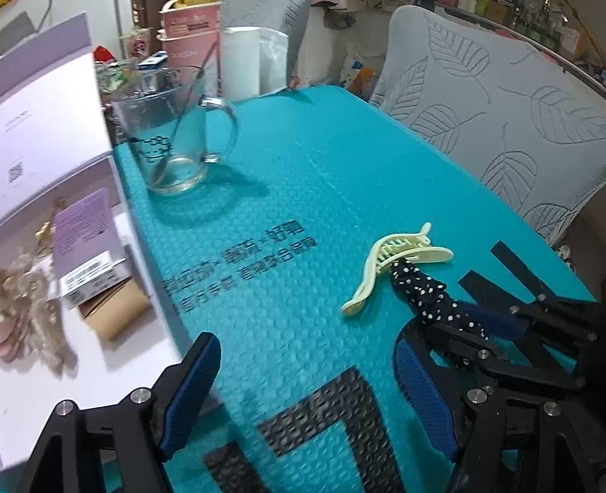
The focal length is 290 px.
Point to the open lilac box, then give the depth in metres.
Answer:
(129, 356), 0.155 metres

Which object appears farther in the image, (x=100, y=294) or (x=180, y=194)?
(x=180, y=194)

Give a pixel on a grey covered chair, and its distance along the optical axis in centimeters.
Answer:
(518, 121), 28.7 centimeters

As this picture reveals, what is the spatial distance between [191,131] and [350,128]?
0.665 ft

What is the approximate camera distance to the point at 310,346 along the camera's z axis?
17.3 cm

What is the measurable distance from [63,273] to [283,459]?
0.168 metres

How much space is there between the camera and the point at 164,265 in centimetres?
20.5

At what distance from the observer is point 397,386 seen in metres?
0.156

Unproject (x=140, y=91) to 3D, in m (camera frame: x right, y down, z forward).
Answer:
(-0.156, -0.152, 0.216)

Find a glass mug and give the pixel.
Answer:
(176, 145)

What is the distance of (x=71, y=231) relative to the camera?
0.149 meters

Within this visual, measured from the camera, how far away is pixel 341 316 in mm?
186

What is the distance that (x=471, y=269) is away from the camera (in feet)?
0.712

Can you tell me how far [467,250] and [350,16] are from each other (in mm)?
2086

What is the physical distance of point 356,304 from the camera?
17.8 centimetres

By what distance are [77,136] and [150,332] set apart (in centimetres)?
20.5

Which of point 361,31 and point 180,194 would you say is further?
point 361,31

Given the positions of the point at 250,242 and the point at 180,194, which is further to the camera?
the point at 180,194

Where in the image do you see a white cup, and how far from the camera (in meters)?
(239,60), 0.343 meters

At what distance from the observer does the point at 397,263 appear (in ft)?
0.647

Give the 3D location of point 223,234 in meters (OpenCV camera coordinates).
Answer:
(-0.064, -0.010, 0.227)
